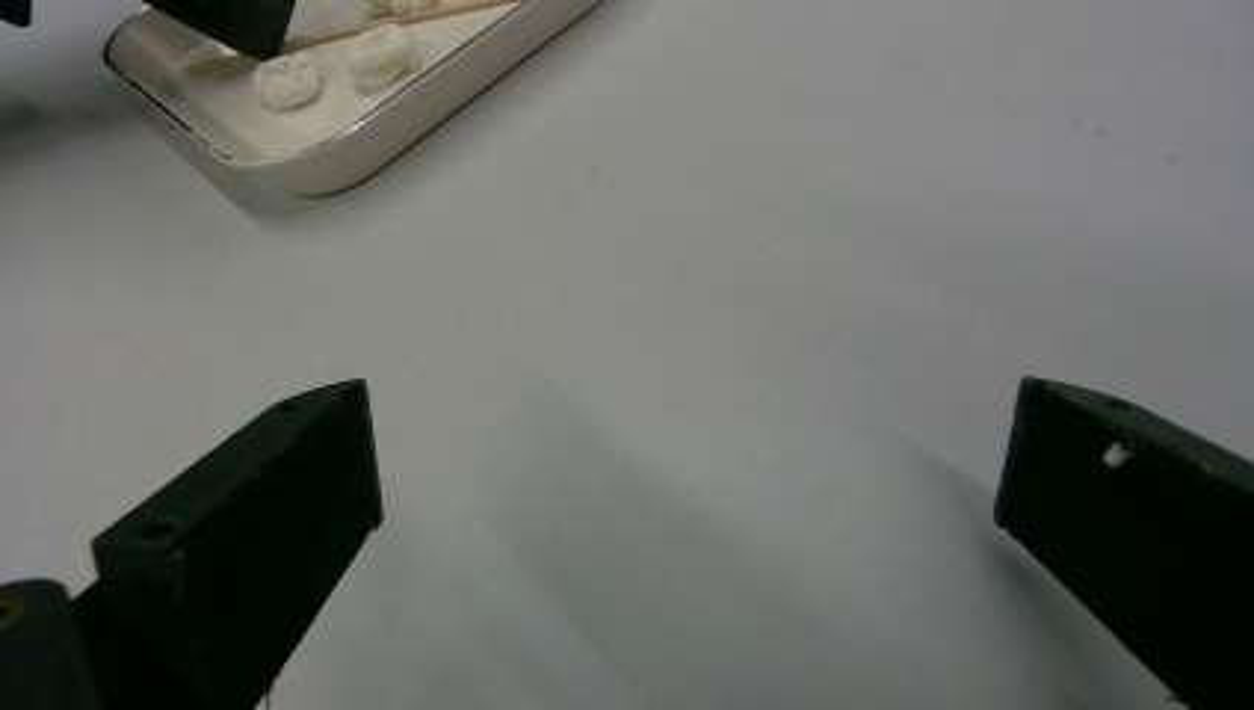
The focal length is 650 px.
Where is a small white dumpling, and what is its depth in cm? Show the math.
Location: (285, 78)
Edges: (255, 81), (320, 81)
Apparent span = 320 − 255 = 65 px
True span ≈ 2.2 cm
Distance from the camera = focal length × true span / apparent span = 650 × 2.2 / 65 = 22.0 cm
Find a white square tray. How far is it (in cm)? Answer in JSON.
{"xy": [312, 149], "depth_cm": 16.5}
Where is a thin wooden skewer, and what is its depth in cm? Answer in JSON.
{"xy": [229, 63], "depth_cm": 23.5}
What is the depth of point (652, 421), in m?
0.123
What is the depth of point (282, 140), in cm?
19.9
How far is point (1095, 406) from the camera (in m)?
0.073
